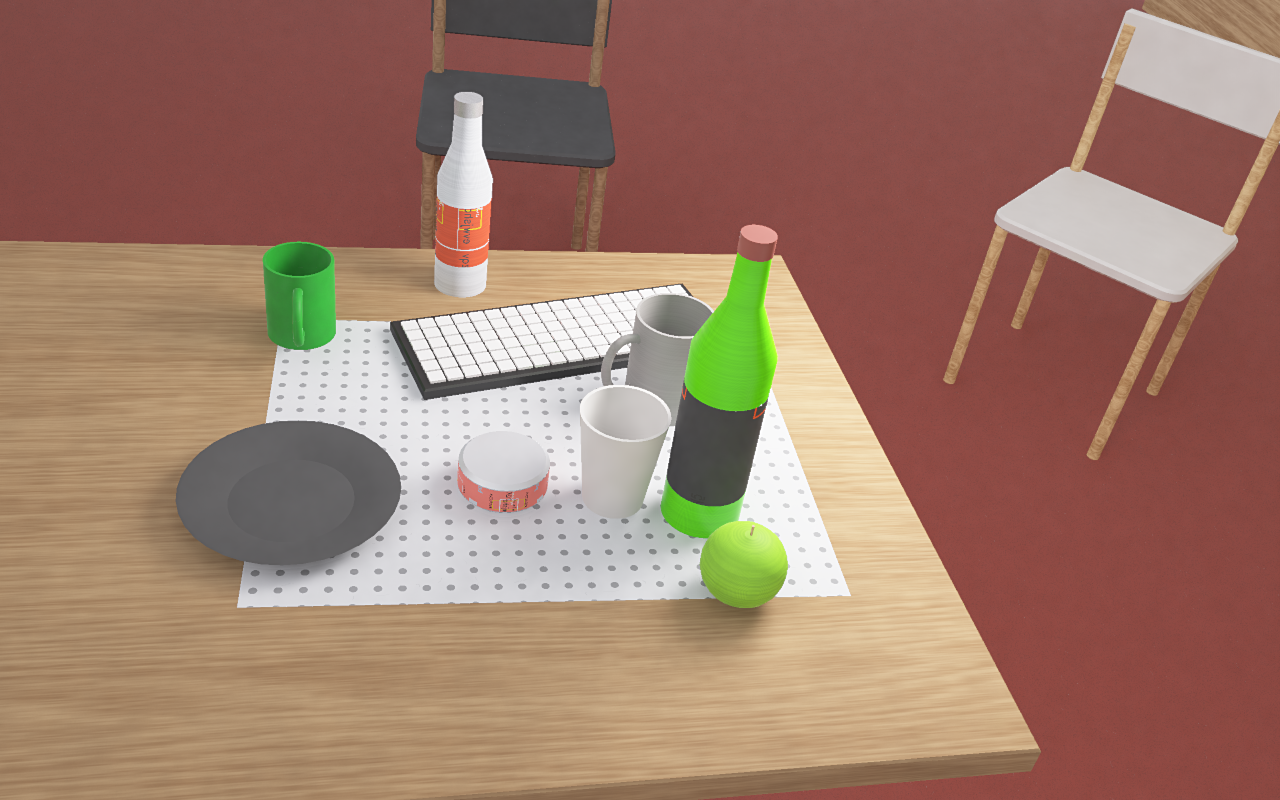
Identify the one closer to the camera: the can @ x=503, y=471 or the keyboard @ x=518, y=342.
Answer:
The can is nearer the lens.
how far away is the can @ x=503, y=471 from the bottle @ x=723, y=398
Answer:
They're about 0.22 meters apart.
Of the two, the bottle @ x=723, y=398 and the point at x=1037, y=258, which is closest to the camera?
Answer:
The bottle @ x=723, y=398 is nearer the lens.
